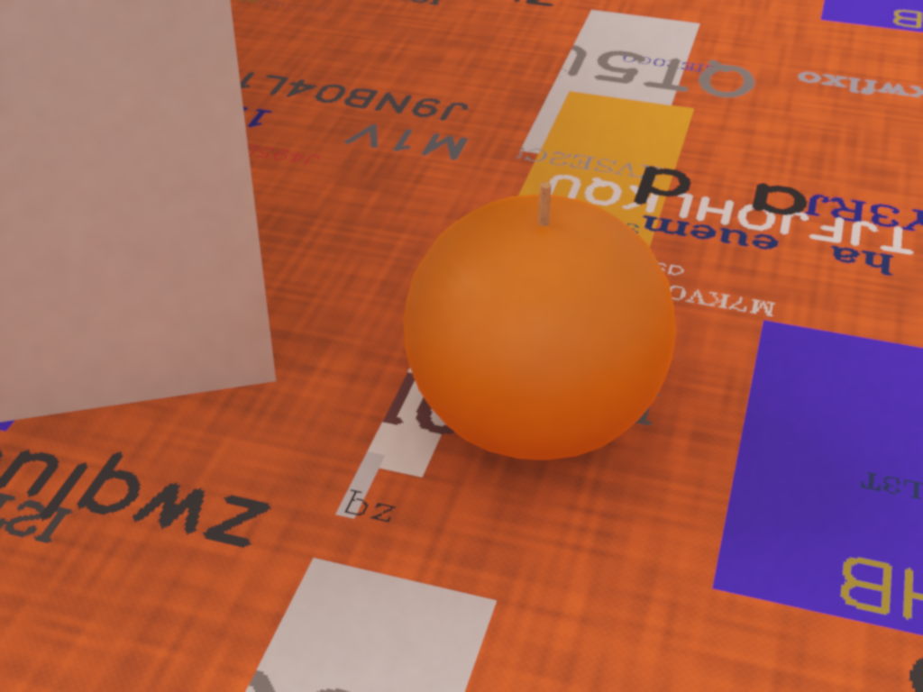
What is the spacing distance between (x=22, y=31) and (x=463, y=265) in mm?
104

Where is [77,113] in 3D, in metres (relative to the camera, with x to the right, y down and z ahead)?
(-0.083, -0.051, 0.281)

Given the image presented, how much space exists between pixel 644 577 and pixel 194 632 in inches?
3.91

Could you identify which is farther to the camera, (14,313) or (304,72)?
(304,72)

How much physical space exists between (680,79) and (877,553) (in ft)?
0.744

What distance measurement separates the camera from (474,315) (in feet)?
0.927

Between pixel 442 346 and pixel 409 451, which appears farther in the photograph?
pixel 409 451

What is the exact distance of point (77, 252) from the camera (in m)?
0.303

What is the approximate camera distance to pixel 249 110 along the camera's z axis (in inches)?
17.79

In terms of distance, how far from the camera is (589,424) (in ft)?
0.948

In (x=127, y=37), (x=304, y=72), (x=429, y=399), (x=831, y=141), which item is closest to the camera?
(x=127, y=37)

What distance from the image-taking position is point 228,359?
0.333 meters

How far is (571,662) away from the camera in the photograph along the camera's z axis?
0.890 feet

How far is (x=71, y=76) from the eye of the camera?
276 mm

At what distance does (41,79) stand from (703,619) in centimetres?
18.3

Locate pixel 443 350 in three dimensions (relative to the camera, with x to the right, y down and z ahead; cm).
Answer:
(-0.4, 0.1, 28.8)

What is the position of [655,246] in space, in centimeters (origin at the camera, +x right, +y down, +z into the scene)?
(5.8, -3.0, 38.8)

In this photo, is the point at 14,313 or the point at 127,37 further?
the point at 14,313

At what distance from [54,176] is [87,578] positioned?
0.090 meters

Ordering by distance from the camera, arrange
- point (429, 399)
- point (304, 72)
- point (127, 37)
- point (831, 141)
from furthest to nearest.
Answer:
point (304, 72), point (831, 141), point (429, 399), point (127, 37)

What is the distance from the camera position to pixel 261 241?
39.0 cm

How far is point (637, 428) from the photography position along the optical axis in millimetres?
327

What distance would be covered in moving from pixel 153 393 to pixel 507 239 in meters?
0.107
